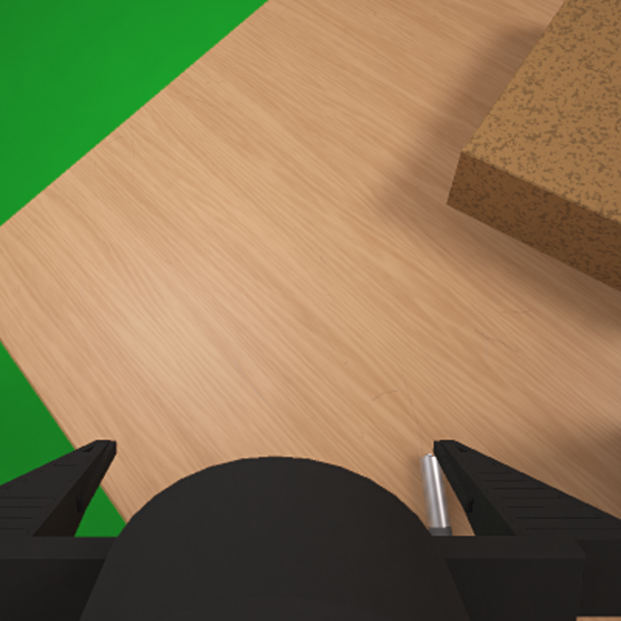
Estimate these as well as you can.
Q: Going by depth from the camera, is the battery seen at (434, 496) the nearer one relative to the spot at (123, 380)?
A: Yes
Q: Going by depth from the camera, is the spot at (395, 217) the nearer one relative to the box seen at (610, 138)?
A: No
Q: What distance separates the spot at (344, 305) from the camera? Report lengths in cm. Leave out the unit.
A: 29.2
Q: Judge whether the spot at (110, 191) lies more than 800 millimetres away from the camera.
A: No
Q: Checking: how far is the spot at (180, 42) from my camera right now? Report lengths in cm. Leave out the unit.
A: 151.6
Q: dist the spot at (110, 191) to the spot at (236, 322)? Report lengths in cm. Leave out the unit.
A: 13.4
